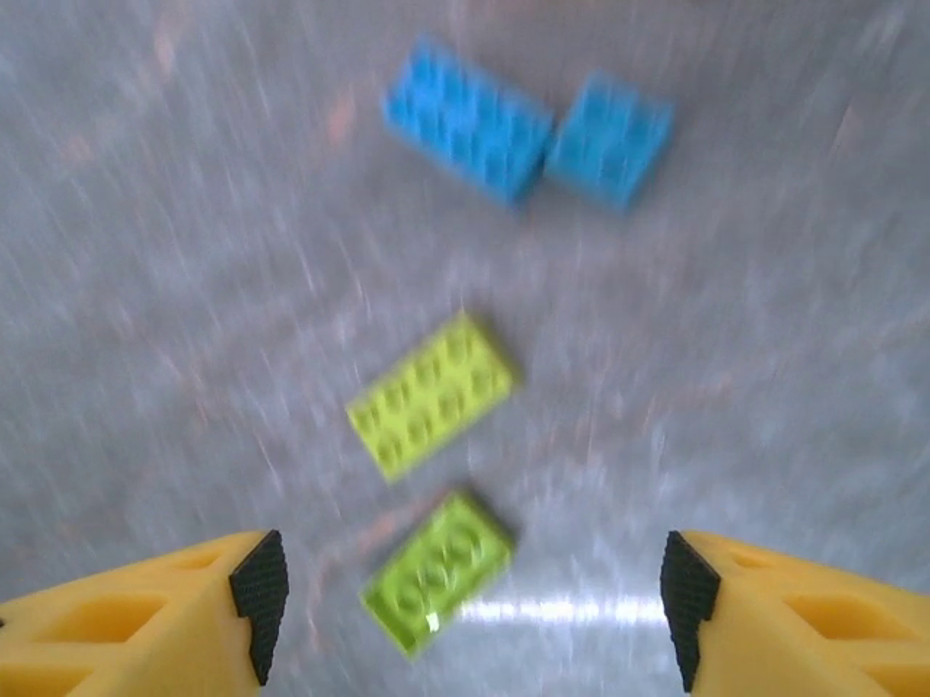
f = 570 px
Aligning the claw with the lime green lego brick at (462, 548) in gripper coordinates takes 0.4 centimeters left and 9.6 centimeters down.
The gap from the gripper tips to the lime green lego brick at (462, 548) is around 13.5 centimeters.
